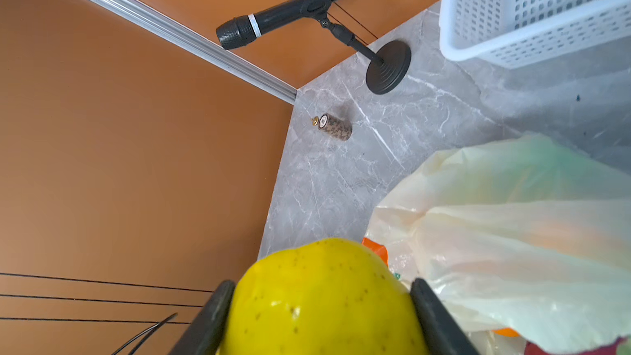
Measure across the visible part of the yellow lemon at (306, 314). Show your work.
Real size ≈ 5.3 cm
Edges: (229, 314), (415, 314)
Size in the image = 415 - 229 = 186 px
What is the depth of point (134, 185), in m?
0.69
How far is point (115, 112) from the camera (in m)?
0.70
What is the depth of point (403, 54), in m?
0.55
